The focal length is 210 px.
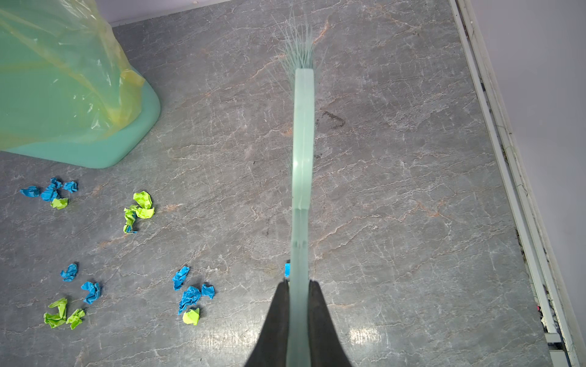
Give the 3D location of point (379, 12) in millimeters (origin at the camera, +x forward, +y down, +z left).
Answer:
(384, -286, -155)

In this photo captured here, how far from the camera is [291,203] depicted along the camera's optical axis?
0.334m

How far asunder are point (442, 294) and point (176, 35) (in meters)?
0.656

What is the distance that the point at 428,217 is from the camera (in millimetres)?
301

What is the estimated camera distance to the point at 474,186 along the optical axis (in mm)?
301

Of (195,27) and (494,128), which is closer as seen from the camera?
(494,128)

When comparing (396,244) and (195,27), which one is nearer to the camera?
(396,244)

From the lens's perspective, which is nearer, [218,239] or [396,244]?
[396,244]

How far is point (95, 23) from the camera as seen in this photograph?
0.250 metres

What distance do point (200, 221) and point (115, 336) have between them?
0.213 m

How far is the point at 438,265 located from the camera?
0.287 metres

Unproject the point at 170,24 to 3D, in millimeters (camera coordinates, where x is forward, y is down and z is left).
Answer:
(456, -318, 281)

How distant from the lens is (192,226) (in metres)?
0.350

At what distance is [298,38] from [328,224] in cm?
33.2

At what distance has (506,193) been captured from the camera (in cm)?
29.4

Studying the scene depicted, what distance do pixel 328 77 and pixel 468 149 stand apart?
0.248 meters

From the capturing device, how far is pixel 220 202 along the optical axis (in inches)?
13.87

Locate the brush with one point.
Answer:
(303, 143)
